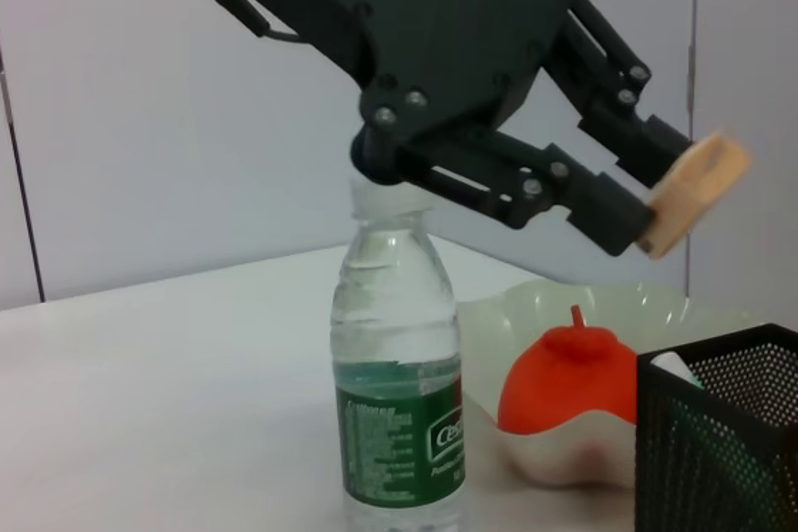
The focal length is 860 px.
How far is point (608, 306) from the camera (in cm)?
58.8
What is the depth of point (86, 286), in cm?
83.8
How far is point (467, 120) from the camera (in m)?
0.255
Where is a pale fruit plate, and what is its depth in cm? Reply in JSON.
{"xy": [650, 317], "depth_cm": 57.8}
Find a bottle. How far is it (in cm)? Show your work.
Location: (394, 339)
Edges: (335, 372), (459, 363)
Apparent size = sqrt((459 - 335)^2 + (372 - 363)^2) = 124 px
True size: about 5.6 cm
Depth = focal length * true size / apparent size = 860 * 5.6 / 124 = 38.8 cm
